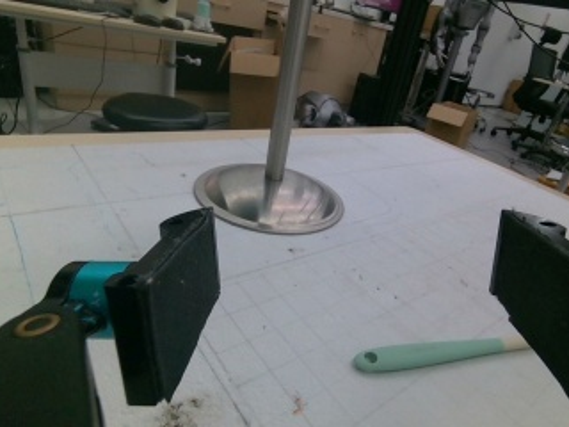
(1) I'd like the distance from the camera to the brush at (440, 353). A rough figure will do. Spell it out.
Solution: Twenty-three centimetres.
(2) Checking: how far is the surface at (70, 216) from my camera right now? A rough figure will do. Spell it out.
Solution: Thirty-one centimetres.
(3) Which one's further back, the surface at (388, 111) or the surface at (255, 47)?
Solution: The surface at (255, 47).
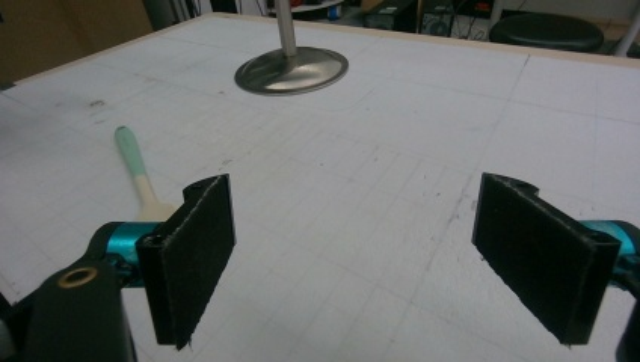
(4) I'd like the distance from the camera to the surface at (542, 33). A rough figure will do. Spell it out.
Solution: One hundred centimetres.
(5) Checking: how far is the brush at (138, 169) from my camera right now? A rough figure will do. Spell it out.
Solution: Twenty-nine centimetres.
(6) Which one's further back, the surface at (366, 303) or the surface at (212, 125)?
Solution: The surface at (212, 125).
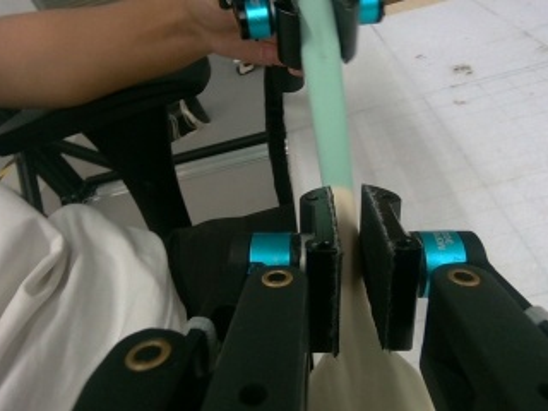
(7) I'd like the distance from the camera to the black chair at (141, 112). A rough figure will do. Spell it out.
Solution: Forty-one centimetres.
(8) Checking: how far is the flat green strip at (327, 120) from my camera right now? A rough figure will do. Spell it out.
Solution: Eleven centimetres.
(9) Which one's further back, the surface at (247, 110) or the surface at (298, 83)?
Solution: The surface at (247, 110).
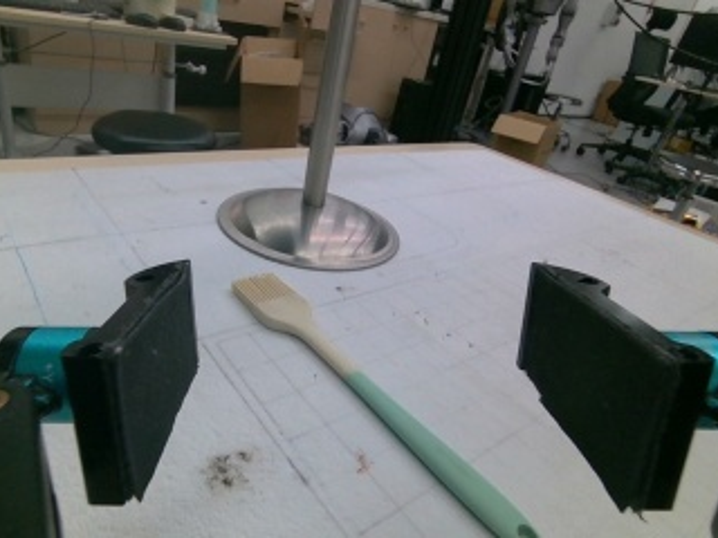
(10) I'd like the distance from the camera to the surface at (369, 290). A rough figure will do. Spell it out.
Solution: Thirty-three centimetres.
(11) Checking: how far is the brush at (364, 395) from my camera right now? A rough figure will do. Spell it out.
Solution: Twenty-four centimetres.
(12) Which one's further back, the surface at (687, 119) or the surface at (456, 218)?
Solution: The surface at (687, 119).
